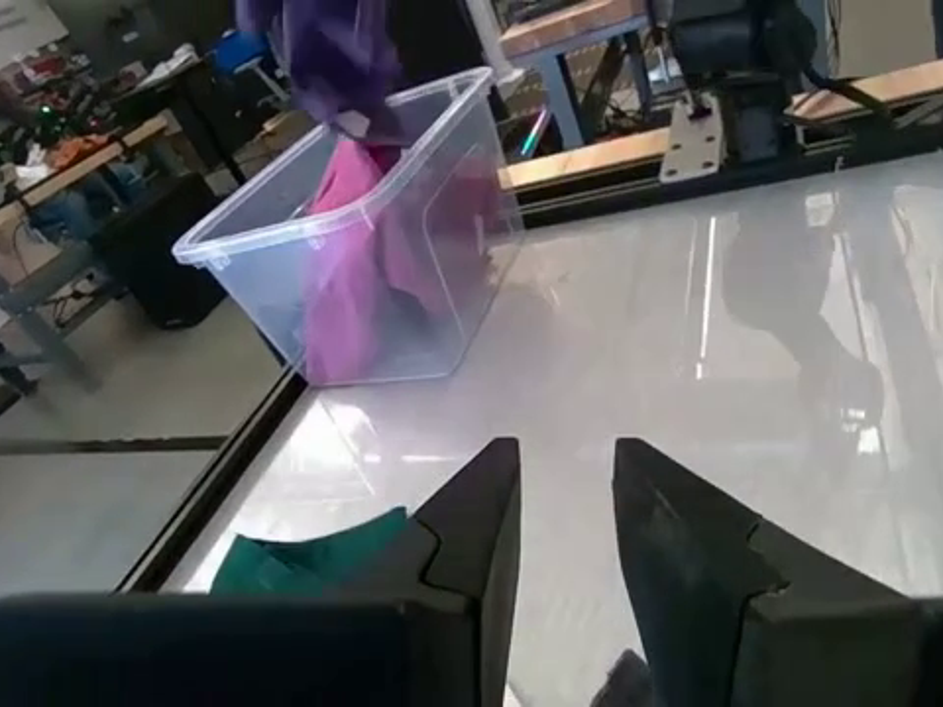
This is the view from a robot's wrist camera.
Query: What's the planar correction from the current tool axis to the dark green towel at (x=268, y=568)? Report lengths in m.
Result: left by 0.137 meters; down by 0.156 meters
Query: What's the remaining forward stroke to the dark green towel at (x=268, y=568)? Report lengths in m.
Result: 0.171 meters
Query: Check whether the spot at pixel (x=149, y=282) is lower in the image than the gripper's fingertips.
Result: no
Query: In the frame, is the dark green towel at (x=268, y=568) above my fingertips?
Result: no
